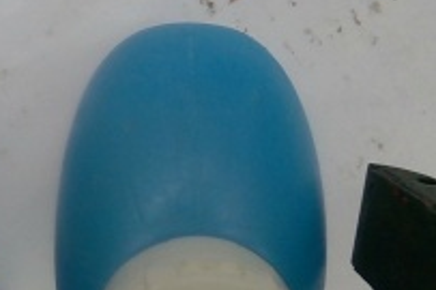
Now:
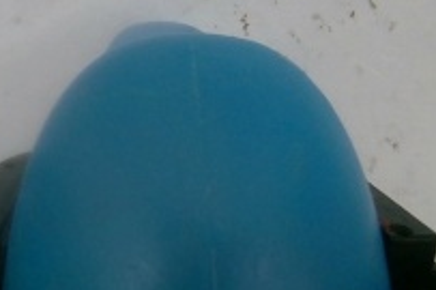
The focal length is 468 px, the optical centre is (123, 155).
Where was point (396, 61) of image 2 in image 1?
[379, 70]
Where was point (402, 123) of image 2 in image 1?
[386, 126]
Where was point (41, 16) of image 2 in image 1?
[70, 28]
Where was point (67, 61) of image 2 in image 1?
[91, 67]
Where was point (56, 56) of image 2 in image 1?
[82, 63]
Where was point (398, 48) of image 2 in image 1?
[381, 59]
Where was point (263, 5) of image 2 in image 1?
[261, 21]
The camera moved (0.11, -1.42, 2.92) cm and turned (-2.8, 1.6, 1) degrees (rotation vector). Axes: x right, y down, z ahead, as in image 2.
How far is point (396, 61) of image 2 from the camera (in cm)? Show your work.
Match in image 1: (379, 70)
Lens distortion: small
Without the rotation = (379, 70) rotated by (2.8, -1.6, -1) degrees = (363, 43)
Parallax in x = 363 - 396 = -33 px
Pixels from centre = 363 - 123 = 240 px
Depth = (focal length · move right - pixels from centre · move ahead) / parallax = (468 · 0.11 - 240 · 2.92) / (-33) = (51.48 - 700.8) / (-33) = -649.32 / (-33) = 19.7 cm
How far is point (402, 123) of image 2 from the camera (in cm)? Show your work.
Match in image 1: (386, 126)
Lens distortion: small
Without the rotation = (386, 126) rotated by (2.8, -1.6, -1) degrees = (369, 99)
Parallax in x = 369 - 402 = -33 px
Pixels from centre = 369 - 123 = 246 px
Depth = (focal length · move right - pixels from centre · move ahead) / parallax = (468 · 0.11 - 246 · 2.92) / (-33) = (51.48 - 718.32) / (-33) = -666.84 / (-33) = 20.2 cm
